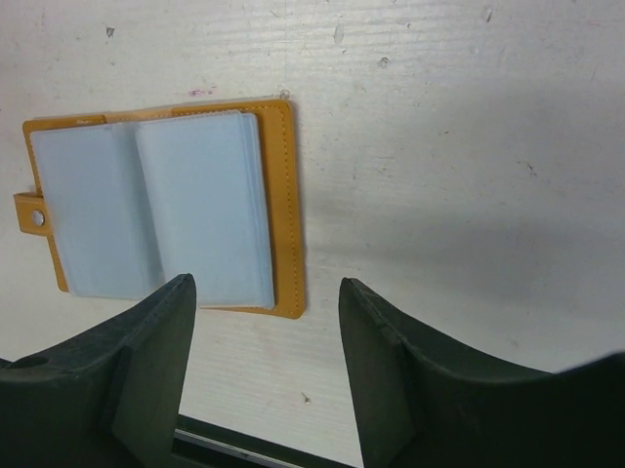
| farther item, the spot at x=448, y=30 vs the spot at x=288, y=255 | spot at x=288, y=255 |
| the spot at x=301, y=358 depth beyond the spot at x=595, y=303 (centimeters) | 4.7 |
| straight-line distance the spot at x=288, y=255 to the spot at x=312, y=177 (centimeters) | 3.9 |
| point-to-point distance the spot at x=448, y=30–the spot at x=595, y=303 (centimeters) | 12.1 |
